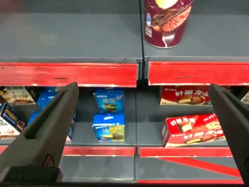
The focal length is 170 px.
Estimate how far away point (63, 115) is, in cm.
9.4
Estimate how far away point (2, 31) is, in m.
0.323
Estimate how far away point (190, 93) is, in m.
0.645
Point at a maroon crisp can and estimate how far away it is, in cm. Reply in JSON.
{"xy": [167, 21], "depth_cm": 25.4}
